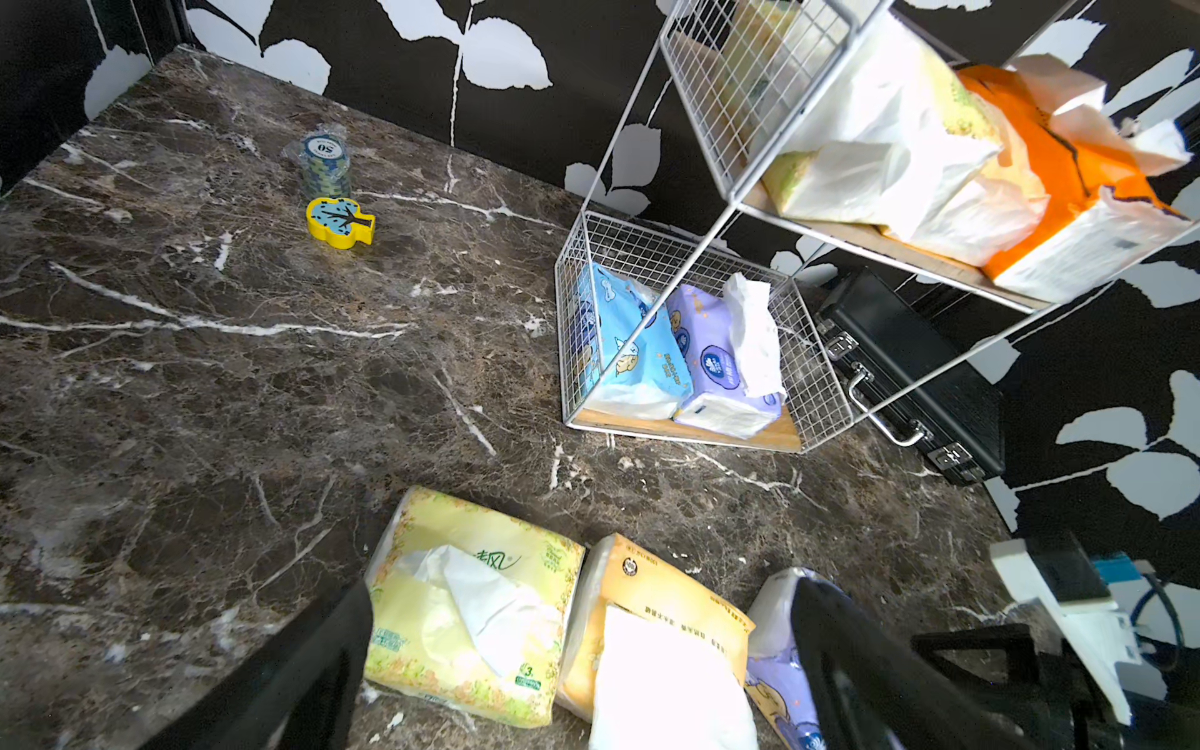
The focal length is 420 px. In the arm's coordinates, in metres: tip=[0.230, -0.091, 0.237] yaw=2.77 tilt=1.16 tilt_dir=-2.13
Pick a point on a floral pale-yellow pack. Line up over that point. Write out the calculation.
Floral pale-yellow pack: at (422, 657)
Spot straight below the gripper: (456, 661)
Gap right in the picture ≈ -0.017 m
Gap up in the picture ≈ 0.001 m
Picture right, in the arm's axes = (cos(yaw), sin(yaw)) = (cos(2.77), sin(2.77)) = (-0.932, 0.363)
Picture up, in the arm's axes = (-sin(yaw), cos(yaw)) = (-0.363, -0.932)
Move = gap right * picture right + gap up * picture up = -0.017 * (-0.932, 0.363) + 0.001 * (-0.363, -0.932) = (0.015, -0.007) m
New position = tip + move = (0.230, -0.091) + (0.015, -0.007) = (0.245, -0.098) m
Distance to move = sqrt(0.015^2 + (-0.007)^2) = 0.017 m
Lined up before the move (within 0.02 m)? 0.017 < 0.02, so yes
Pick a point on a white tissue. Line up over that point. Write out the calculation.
White tissue: at (747, 295)
Spot straight below the gripper: (456, 661)
Gap right in the picture ≈ 0.227 m
Gap up in the picture ≈ 0.296 m
Picture right, in the arm's axes = (cos(yaw), sin(yaw)) = (cos(2.77), sin(2.77)) = (-0.932, 0.363)
Picture up, in the arm's axes = (-sin(yaw), cos(yaw)) = (-0.363, -0.932)
Move = gap right * picture right + gap up * picture up = 0.227 * (-0.932, 0.363) + 0.296 * (-0.363, -0.932) = (-0.319, -0.193) m
New position = tip + move = (0.230, -0.091) + (-0.319, -0.193) = (-0.089, -0.284) m
Distance to move = sqrt((-0.319)^2 + (-0.193)^2) = 0.373 m
Lined up before the move (within 0.02 m)? 0.373 >= 0.02, so no
